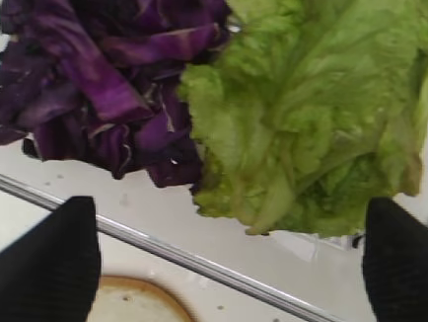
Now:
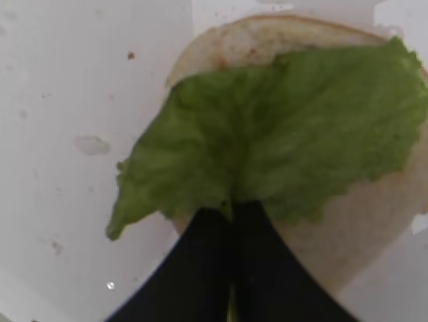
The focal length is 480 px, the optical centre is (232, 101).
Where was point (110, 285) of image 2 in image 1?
out of view
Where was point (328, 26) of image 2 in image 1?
[106, 280]
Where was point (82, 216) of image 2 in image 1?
out of view
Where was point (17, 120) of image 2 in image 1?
out of view
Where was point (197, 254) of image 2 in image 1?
on the gripper
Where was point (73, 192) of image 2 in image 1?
out of view
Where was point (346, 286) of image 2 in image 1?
out of view
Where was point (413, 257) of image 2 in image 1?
out of view
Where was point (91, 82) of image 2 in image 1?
out of view
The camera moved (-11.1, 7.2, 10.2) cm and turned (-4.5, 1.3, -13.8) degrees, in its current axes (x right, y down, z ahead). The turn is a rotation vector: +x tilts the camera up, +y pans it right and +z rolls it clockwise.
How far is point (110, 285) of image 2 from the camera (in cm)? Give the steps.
Same point in image 1: out of view, so can't triangulate
Estimated depth ≈ 18.0 cm
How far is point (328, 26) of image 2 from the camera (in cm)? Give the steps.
Same point in image 1: (106, 280)
Lens distortion: small
With the camera's turn undone = (106, 280) rotated by (4.5, -1.3, 13.8) degrees = (63, 204)
Disparity in x = 63 - 328 = -265 px
Pixels from centre = 63 - 232 = -169 px
Depth = (focal length · move right - pixels from centre · move ahead) / disparity = (480 · (-11.1) - (-169) · 10.2) / (-265) = (-5328 - (-1723.8)) / (-265) = -3604.2 / (-265) = 13.6 cm
